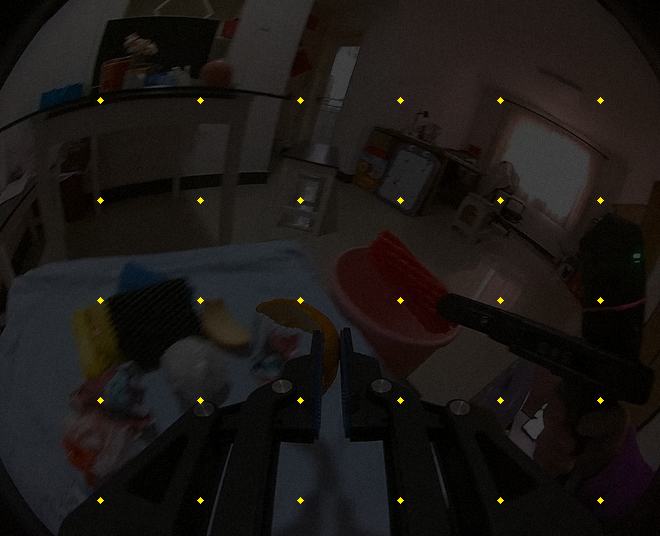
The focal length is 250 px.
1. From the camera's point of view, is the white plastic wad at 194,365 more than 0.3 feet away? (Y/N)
Y
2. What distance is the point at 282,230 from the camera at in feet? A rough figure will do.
Its depth is about 5 feet.
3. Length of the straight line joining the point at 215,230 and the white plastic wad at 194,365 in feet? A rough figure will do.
~4 feet
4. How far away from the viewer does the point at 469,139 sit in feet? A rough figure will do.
Approximately 13 feet.
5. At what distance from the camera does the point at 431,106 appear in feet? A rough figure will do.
Maybe 9 feet.
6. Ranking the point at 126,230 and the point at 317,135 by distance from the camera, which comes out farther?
It would be the point at 317,135.
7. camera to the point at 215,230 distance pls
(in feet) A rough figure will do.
Depth: 4 feet.
